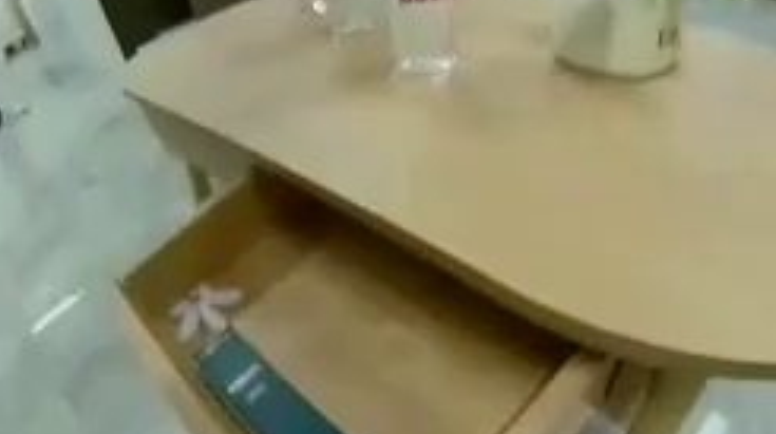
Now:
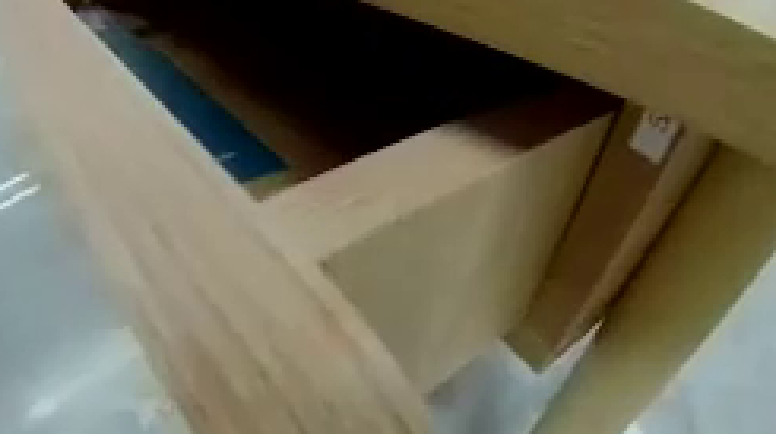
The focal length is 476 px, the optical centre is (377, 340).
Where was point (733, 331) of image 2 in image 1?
hidden
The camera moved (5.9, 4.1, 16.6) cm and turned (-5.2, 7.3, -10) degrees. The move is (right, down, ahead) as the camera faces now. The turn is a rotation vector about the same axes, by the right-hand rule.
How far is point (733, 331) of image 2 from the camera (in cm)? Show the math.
Match in image 1: hidden, so can't triangulate
Depth ≈ 59.5 cm
